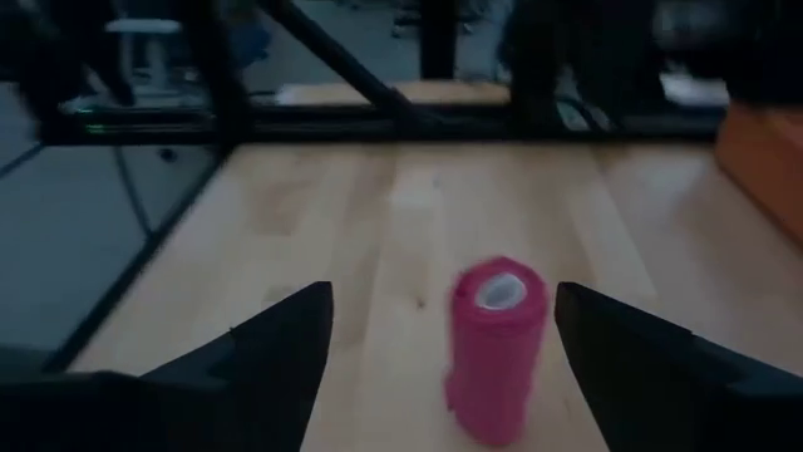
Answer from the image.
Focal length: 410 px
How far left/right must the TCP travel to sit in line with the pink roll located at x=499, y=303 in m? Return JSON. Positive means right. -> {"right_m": 0.030}
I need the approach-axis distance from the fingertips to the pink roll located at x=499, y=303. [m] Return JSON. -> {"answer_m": 0.057}
